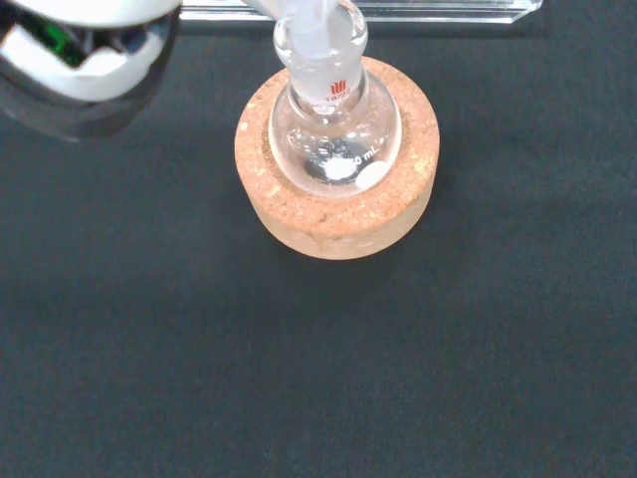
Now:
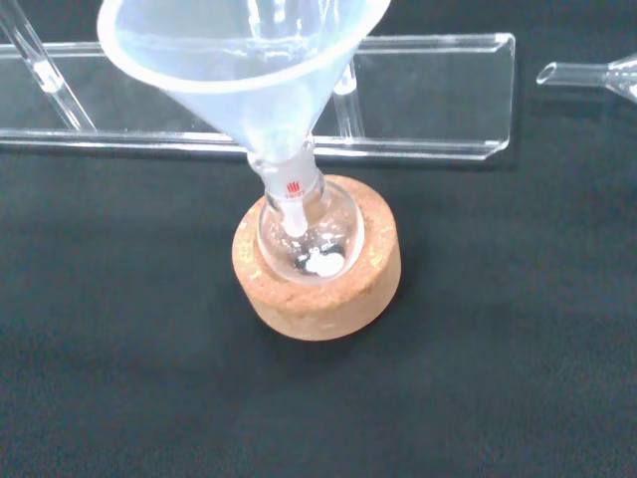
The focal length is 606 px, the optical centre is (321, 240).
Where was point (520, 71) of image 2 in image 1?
out of view
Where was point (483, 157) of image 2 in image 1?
[510, 21]
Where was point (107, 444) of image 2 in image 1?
[117, 401]
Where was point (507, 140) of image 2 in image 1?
[540, 1]
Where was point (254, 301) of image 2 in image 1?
[271, 220]
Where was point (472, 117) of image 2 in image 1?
out of view
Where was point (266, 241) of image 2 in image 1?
[281, 147]
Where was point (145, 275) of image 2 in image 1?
[116, 190]
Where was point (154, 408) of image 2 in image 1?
[166, 354]
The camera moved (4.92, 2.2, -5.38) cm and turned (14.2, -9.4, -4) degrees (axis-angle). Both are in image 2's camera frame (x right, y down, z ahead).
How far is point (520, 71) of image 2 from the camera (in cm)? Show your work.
Match in image 1: out of view, so can't triangulate
Depth by eye ≈ 36.7 cm
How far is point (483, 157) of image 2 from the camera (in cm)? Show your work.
Match in image 1: (510, 21)
Lens distortion: small
Corrected for the turn = (510, 21) rotated by (-14.2, 9.4, 4) degrees = (622, 188)
Parallax in x = 622 − 483 = 139 px
Pixels from centre = 622 − 321 = 301 px
Depth = (focal length × move right − pixels from centre × move ahead) ÷ parallax = (606 × 4.92 − 301 × (-5.38)) ÷ 139 = (2981.52 − (-1619.38)) ÷ 139 = 4600.9 ÷ 139 = 33.1 cm
